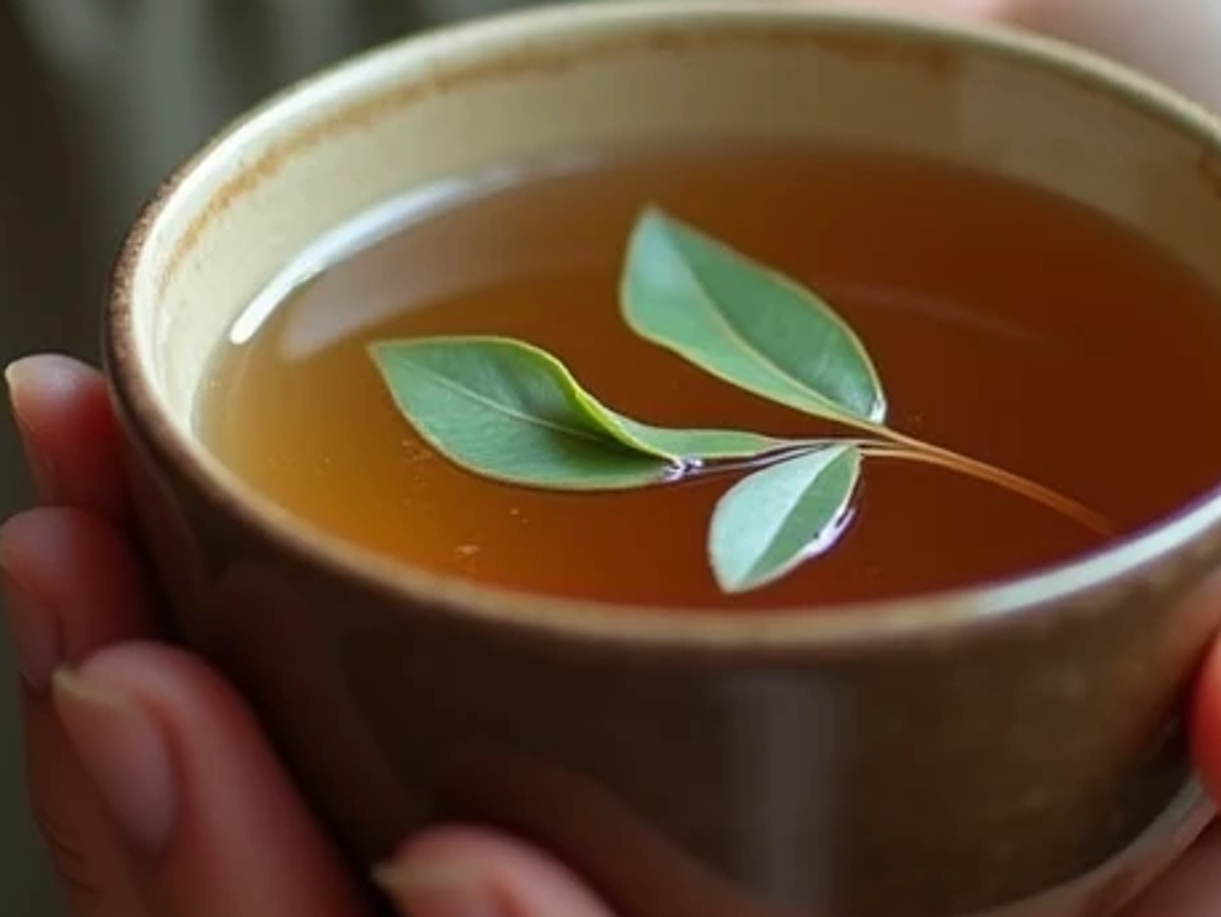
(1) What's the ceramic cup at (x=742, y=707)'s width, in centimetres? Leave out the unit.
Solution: 9.4
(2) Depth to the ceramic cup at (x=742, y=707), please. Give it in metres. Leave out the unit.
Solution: 0.316
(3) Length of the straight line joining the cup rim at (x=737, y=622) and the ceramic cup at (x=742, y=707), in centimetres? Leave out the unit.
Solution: 0.7
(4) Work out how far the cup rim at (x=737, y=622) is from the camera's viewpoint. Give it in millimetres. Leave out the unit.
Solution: 315
